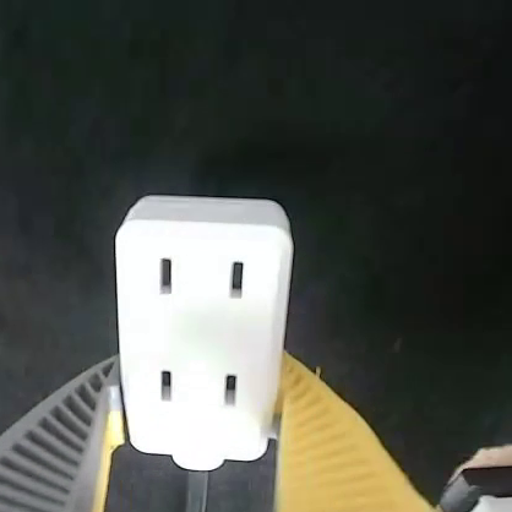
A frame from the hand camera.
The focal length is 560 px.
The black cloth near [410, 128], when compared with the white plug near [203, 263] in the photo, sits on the right.
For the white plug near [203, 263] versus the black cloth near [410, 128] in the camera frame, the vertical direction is down.
